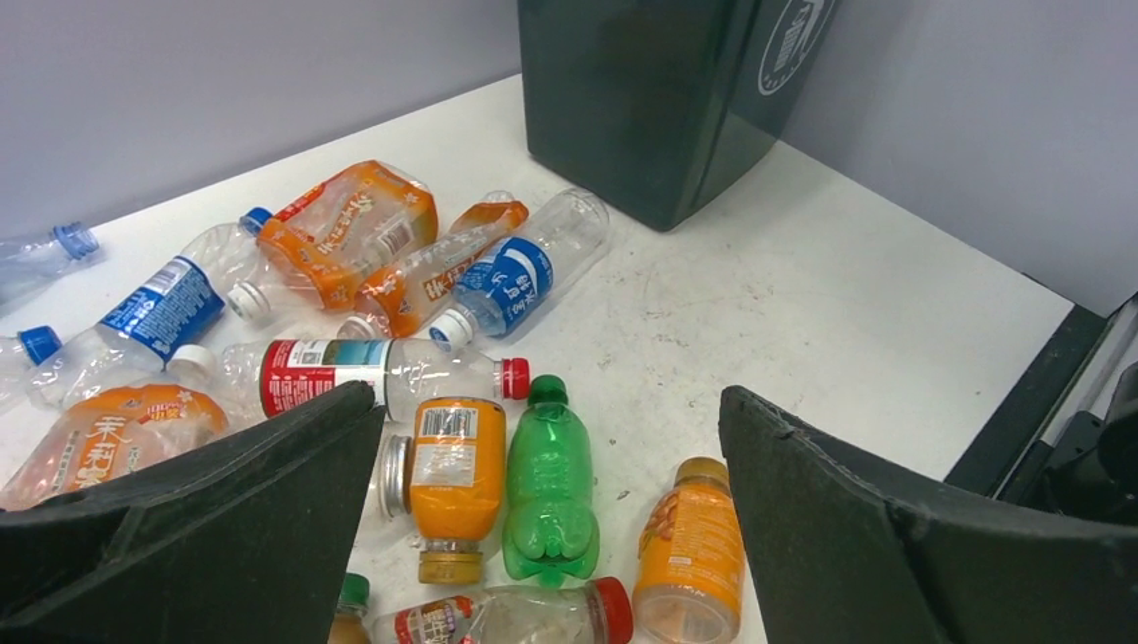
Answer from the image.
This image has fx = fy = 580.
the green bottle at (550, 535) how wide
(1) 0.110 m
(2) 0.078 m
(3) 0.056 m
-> 3
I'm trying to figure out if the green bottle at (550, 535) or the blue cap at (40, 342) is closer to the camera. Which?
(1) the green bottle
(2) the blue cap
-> 1
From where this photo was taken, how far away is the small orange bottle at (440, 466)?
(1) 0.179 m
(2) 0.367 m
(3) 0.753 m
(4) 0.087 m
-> 2
